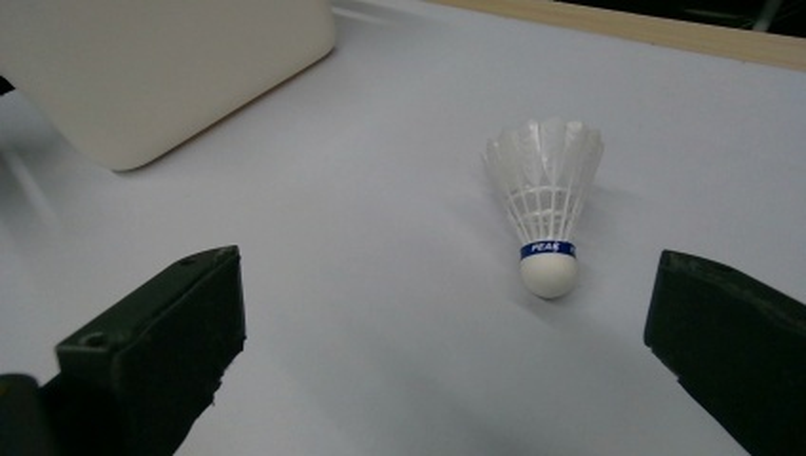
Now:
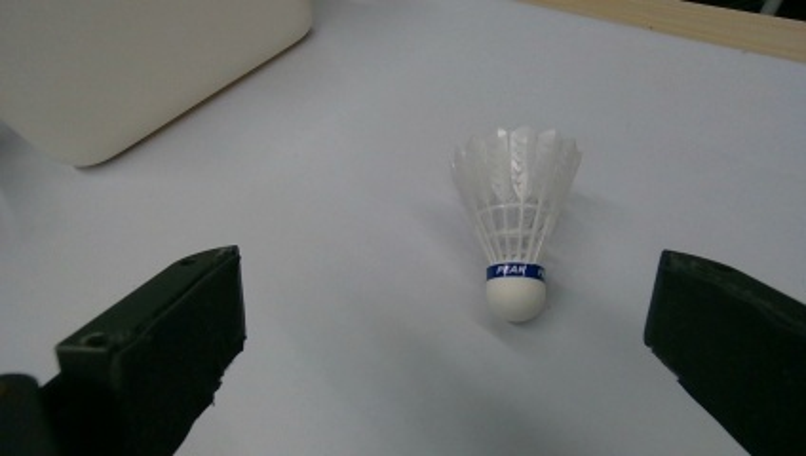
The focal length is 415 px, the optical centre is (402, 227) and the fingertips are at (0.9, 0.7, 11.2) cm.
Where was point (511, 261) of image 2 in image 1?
[545, 239]
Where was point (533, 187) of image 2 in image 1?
[562, 171]
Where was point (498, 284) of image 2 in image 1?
[533, 261]
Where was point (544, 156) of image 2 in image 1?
[572, 144]
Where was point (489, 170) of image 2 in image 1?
[522, 156]
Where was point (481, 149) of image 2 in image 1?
[514, 138]
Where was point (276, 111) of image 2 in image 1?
[305, 119]
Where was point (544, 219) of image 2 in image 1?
[574, 201]
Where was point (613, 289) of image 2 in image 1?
[636, 270]
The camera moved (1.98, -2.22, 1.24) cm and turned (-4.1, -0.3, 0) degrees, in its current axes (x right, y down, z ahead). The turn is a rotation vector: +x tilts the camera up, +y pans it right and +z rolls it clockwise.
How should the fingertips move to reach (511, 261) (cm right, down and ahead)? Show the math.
In image 1: (545, 239)
Lens distortion: small
With the camera's turn undone = (545, 239) rotated by (4.1, 0.3, 0) degrees = (548, 209)
Parallax in y = 209 - 261 = -52 px
Pixels from centre = 209 - 227 = -18 px
Depth = (focal length * move down - pixels from centre * move ahead) / parallax = (415 * (-2.22) - (-18) * 1.24) / (-52) = (-921.3 - (-22.32)) / (-52) = -898.98 / (-52) = 17.3 cm
Right of the camera = (x - centre x) * depth / focal length = (511 - 402) * 17.3 / 415 = 4.5 cm
Down from the camera = (y - centre y) * depth / focal length = (261 - 227) * 17.3 / 415 = 1.4 cm
From the fingertips = (right, down, depth) - fingertips = (4.5, 1.4, 17.3) - (0.9, 0.7, 11.2) = (3.6, 0.7, 6.1) cm
Between the fingers? no
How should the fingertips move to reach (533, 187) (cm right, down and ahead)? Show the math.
In image 1: (562, 171)
Lens distortion: small
With the camera's turn undone = (562, 171) rotated by (4.1, 0.3, 0) degrees = (567, 140)
Parallax in y = 140 - 187 = -47 px
Pixels from centre = 140 - 227 = -87 px
Depth = (focal length * move down - pixels from centre * move ahead) / parallax = (415 * (-2.22) - (-87) * 1.24) / (-47) = (-921.3 - (-107.88)) / (-47) = -813.42 / (-47) = 17.3 cm
Right of the camera = (x - centre x) * depth / focal length = (533 - 402) * 17.3 / 415 = 5.5 cm
Down from the camera = (y - centre y) * depth / focal length = (187 - 227) * 17.3 / 415 = -1.7 cm
From the fingertips = (right, down, depth) - fingertips = (5.5, -1.7, 17.3) - (0.9, 0.7, 11.2) = (4.6, -2.4, 6.1) cm
Between the fingers? no
